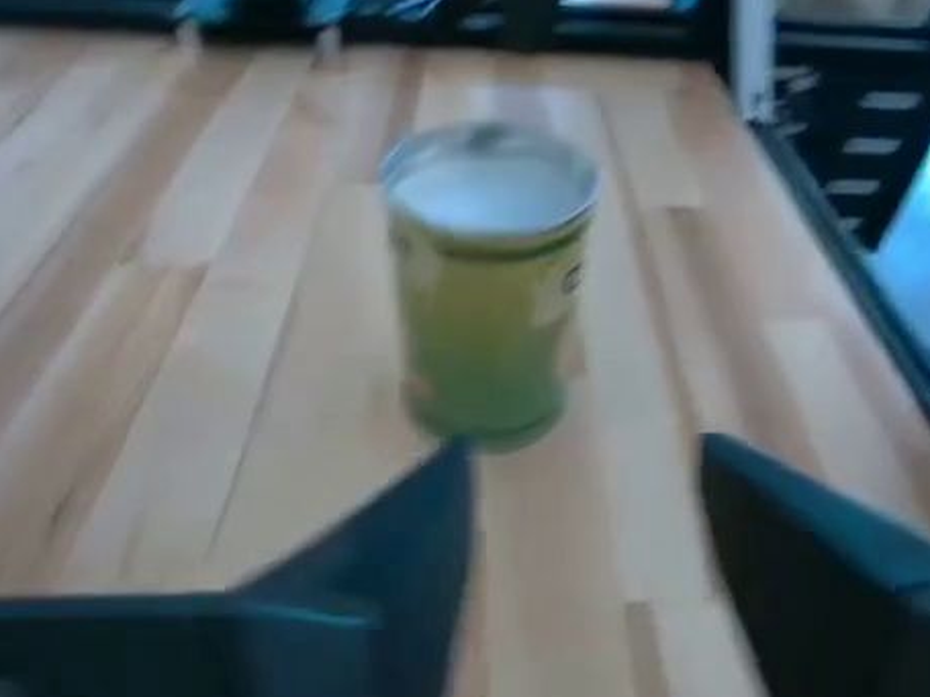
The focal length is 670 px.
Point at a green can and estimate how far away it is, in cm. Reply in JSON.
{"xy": [489, 187], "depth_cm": 20.4}
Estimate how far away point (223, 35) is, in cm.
51.0
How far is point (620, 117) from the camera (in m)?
0.464
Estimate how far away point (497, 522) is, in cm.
23.0
